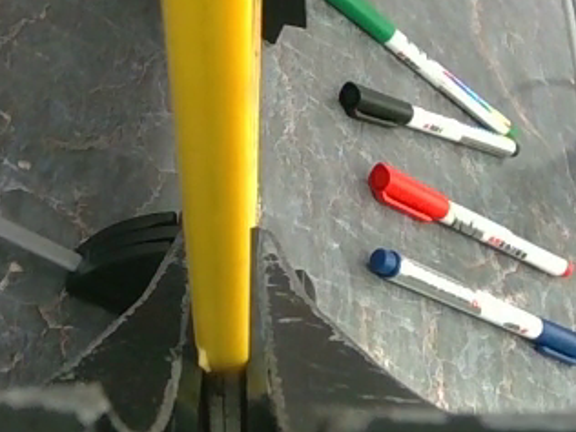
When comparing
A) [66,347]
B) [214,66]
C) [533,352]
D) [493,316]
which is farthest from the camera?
[533,352]

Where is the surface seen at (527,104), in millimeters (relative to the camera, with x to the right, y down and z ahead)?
(154, -72, 514)

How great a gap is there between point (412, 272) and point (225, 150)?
9.77 inches

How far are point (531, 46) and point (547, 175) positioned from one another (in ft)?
0.488

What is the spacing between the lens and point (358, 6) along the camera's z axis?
1.273 feet

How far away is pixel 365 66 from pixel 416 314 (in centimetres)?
13.1

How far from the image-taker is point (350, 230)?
305 mm

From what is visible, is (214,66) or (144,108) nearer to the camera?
(214,66)

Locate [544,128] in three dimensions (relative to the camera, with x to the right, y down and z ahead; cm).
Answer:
(16.2, -5.6, 50.9)

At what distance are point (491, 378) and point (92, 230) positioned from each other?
0.182 metres

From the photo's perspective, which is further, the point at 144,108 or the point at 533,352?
the point at 533,352

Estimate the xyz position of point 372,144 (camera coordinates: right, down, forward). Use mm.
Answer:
(37, -32, 350)

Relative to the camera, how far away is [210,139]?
63 millimetres

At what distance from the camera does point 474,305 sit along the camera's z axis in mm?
328

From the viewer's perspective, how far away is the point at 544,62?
58.1cm

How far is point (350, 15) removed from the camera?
0.389 m

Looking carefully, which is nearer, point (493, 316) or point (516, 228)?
point (493, 316)

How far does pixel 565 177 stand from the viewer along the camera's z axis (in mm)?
494

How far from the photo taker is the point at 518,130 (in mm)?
478

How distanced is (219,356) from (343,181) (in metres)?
0.234

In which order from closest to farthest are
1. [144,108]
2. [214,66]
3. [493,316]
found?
1. [214,66]
2. [144,108]
3. [493,316]

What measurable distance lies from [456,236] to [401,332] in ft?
0.261

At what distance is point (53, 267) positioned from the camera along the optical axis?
205mm
